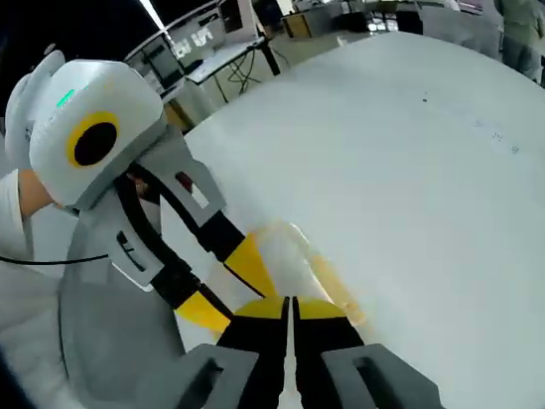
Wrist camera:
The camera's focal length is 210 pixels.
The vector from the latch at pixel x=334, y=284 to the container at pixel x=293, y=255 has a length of 6.2 centimeters.
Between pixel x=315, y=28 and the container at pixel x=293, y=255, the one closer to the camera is the container at pixel x=293, y=255.
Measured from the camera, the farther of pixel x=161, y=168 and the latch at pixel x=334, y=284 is the latch at pixel x=334, y=284.
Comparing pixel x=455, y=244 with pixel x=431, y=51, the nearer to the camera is pixel x=455, y=244.
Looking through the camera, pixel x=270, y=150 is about 38.7 centimeters away.
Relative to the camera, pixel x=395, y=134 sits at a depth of 28.7 centimeters.
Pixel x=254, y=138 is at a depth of 43.4 centimeters.
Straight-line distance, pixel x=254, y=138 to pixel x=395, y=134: 28.1 centimeters.
